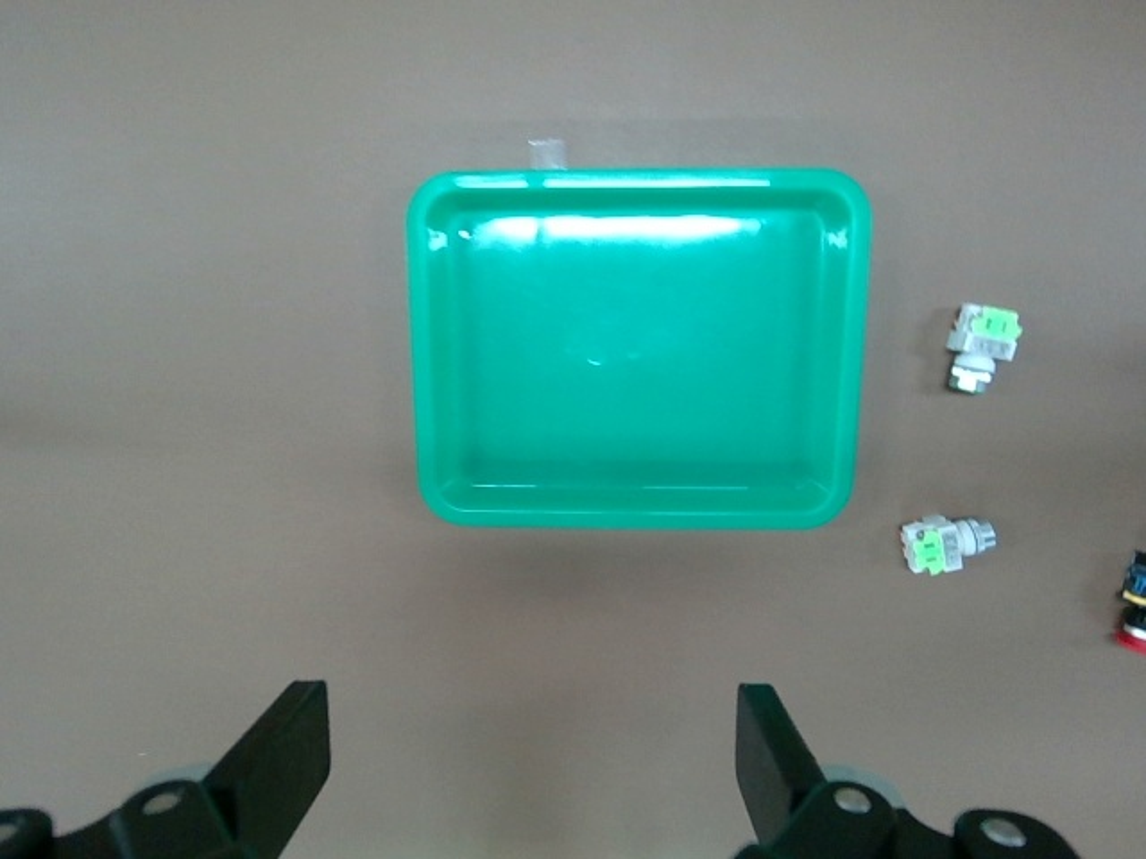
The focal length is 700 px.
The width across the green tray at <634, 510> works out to 32.9 cm.
